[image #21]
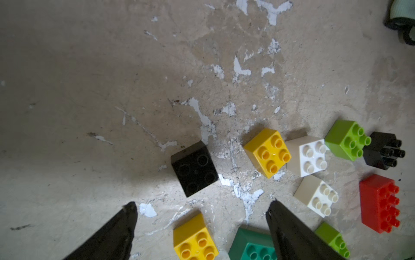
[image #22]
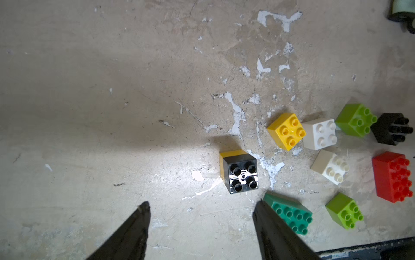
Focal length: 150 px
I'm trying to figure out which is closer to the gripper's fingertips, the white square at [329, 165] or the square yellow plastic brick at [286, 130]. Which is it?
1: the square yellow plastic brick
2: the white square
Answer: 1: the square yellow plastic brick
